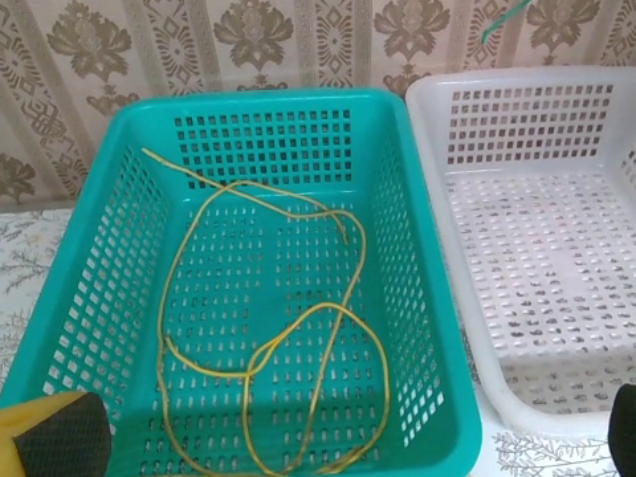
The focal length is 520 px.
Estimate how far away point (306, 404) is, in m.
0.38
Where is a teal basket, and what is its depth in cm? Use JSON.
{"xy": [131, 263], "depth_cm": 42.5}
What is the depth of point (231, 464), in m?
0.35
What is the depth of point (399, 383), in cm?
37.4
